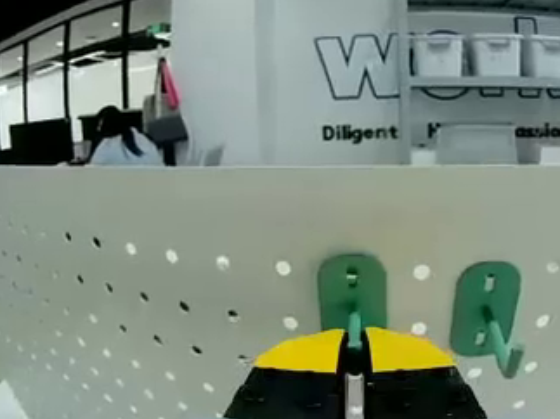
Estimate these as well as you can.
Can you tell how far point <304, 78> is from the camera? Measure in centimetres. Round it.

Estimated at 249 centimetres.

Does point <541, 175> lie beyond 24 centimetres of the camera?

No

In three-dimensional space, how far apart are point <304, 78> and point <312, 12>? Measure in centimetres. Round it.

It's about 49 centimetres.

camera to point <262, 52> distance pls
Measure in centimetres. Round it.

It's roughly 236 centimetres from the lens.

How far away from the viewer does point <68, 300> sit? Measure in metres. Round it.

Looks like 0.20 metres.

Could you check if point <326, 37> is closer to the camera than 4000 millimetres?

Yes

